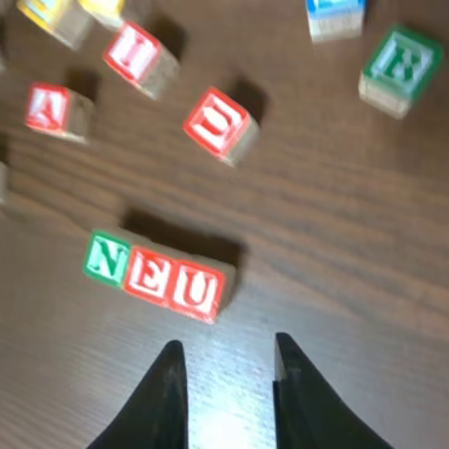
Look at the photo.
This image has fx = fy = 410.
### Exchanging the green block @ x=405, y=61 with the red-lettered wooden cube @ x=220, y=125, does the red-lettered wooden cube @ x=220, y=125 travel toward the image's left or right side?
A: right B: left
A

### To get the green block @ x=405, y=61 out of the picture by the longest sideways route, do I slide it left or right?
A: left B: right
A

